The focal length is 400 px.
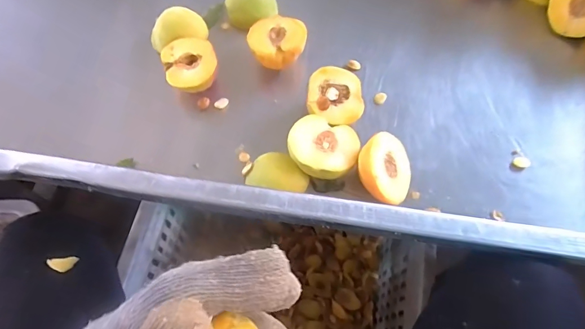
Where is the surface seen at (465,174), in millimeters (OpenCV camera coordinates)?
(172, 10, 396)

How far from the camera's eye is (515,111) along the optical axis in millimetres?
424

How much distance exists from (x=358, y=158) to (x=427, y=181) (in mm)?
81

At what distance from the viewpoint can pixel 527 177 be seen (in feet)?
1.286

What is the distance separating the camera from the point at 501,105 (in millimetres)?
429

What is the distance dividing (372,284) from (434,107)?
0.358 m

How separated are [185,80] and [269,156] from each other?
117mm

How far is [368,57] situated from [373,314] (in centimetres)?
41.5

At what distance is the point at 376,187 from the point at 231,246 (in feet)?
1.404

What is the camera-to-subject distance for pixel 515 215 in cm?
37.9

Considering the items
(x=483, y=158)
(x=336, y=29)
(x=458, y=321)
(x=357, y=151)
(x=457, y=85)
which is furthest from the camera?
(x=336, y=29)

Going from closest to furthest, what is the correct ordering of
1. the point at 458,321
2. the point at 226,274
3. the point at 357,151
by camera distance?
the point at 226,274, the point at 458,321, the point at 357,151

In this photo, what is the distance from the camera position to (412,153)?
403mm

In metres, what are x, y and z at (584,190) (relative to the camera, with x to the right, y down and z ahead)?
(0.282, 0.025, 0.386)

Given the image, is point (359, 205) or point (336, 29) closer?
point (359, 205)

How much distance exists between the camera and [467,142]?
41.1 cm

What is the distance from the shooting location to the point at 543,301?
296 millimetres

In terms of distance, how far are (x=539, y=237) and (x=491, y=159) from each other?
4.05 inches

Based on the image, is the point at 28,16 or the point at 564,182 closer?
the point at 564,182

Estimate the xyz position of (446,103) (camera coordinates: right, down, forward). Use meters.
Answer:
(0.167, -0.066, 0.432)

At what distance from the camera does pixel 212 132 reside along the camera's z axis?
0.421 metres

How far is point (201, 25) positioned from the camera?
44.4cm

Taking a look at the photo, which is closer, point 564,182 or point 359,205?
point 359,205
